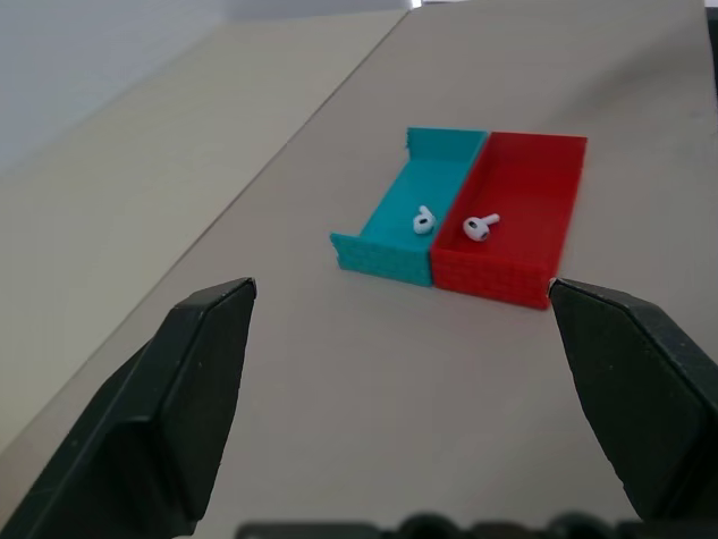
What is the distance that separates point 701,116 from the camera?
1.162ft

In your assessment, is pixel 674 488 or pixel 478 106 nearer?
pixel 674 488

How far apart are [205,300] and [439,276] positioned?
8.60 inches

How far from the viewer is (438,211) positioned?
0.34 meters

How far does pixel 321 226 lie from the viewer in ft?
1.18

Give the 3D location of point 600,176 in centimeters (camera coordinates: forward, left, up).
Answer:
(32.8, -17.9, 6.9)

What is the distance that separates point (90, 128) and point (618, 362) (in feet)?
2.34

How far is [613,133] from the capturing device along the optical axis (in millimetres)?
362

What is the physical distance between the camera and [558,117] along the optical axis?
1.292 feet

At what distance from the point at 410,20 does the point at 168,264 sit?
53.8cm

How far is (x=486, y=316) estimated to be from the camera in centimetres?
26.7

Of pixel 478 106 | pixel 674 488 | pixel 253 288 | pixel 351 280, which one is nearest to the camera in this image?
pixel 674 488

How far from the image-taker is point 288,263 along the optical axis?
0.34 meters

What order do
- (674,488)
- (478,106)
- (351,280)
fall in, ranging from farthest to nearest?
(478,106), (351,280), (674,488)

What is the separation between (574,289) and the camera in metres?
0.09

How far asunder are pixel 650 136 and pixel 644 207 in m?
0.09

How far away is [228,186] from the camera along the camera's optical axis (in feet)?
1.42

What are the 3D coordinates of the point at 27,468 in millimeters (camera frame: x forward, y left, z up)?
(255, 192, -115)

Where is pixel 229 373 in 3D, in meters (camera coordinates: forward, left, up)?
(0.082, 0.024, -0.019)

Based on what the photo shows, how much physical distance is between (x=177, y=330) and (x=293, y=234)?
0.29 metres

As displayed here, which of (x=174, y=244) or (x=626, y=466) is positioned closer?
(x=626, y=466)

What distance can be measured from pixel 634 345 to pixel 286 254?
29.3 cm

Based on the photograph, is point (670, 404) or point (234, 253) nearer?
point (670, 404)
